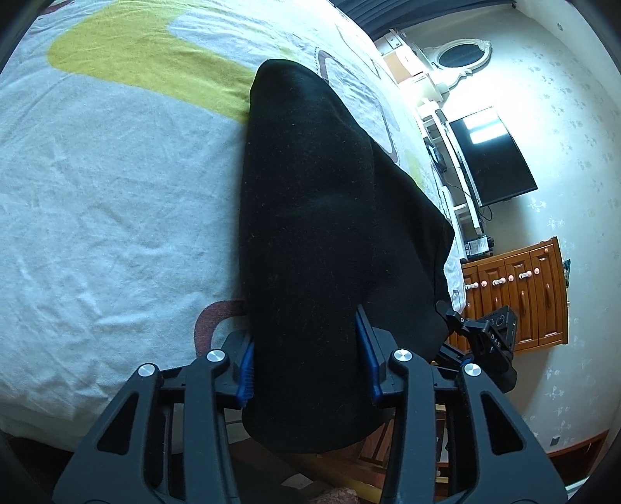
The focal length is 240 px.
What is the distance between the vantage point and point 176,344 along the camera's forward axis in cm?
9.4

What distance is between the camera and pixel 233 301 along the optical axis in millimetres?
125

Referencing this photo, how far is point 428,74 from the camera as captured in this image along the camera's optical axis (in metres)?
1.587

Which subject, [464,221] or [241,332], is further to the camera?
[464,221]

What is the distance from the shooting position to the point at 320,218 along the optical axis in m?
0.112

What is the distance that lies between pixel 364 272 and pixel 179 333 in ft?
0.322

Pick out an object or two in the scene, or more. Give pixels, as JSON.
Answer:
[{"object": "bed", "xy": [97, 194]}]

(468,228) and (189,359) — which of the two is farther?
(468,228)

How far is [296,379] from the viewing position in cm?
9.1

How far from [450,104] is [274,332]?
271.4 centimetres

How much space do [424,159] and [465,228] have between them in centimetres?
110.4

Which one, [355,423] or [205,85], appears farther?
[205,85]

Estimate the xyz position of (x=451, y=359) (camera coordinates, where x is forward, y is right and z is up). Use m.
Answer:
(0.278, 0.207, -0.161)

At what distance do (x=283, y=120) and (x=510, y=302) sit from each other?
1.556 m

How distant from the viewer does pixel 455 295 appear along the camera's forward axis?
518 mm

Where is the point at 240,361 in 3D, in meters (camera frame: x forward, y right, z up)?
(0.081, -0.026, -0.043)

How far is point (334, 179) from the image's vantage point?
124 millimetres

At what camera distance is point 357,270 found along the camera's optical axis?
11.7cm
